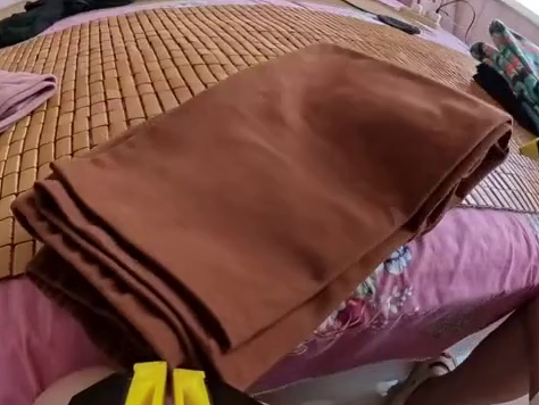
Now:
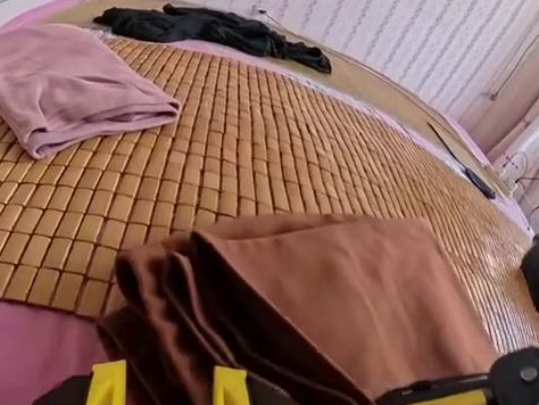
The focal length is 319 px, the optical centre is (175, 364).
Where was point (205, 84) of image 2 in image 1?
[79, 50]
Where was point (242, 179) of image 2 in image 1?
[129, 105]
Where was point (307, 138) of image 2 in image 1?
[188, 46]
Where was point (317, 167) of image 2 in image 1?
[204, 65]
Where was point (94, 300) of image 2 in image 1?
[24, 258]
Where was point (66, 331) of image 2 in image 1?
[10, 292]
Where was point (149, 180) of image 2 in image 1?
[45, 147]
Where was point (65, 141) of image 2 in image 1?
out of view
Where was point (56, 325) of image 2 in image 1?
[1, 292]
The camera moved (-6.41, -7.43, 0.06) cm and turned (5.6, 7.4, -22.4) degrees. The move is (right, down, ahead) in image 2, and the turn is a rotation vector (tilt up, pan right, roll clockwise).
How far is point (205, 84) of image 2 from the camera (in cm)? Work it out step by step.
Same point in image 1: (79, 50)
Lens distortion: too large to triangulate
Depth by eye ≈ 48.2 cm
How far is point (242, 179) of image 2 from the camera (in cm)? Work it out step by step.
Same point in image 1: (129, 105)
Lens distortion: too large to triangulate
Depth by eye ≈ 36.6 cm
